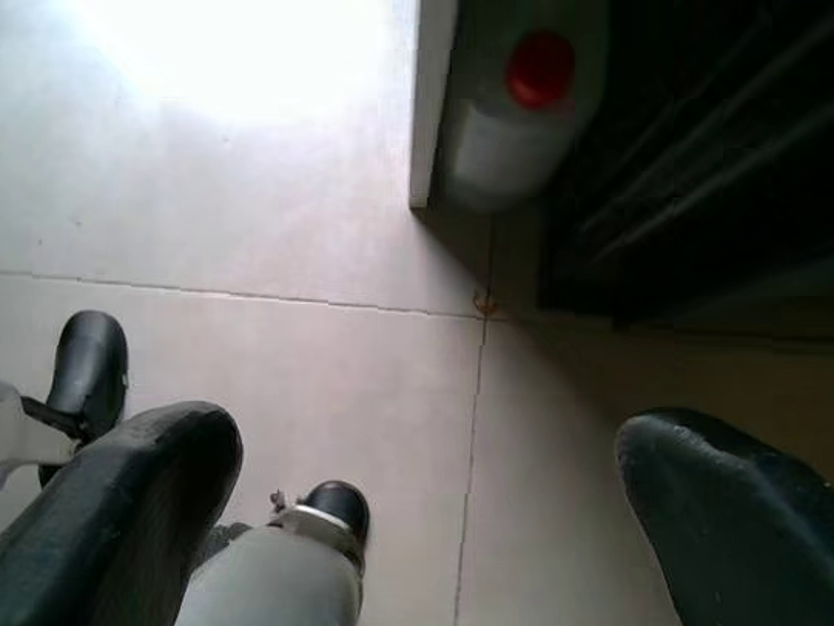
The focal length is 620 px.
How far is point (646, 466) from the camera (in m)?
0.096
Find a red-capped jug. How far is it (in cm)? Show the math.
Position in the image: (509, 116)
Edge pixels: (446, 94), (596, 110)
Size in pixels = √((596 − 446)² + (110 − 94)²) = 151 px
Physical size ≈ 10.3 cm
Depth = focal length × physical size ÷ size in pixels = 620 × 10.3 ÷ 151 = 42.3 cm
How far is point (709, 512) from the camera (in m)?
0.078
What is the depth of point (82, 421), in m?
0.528
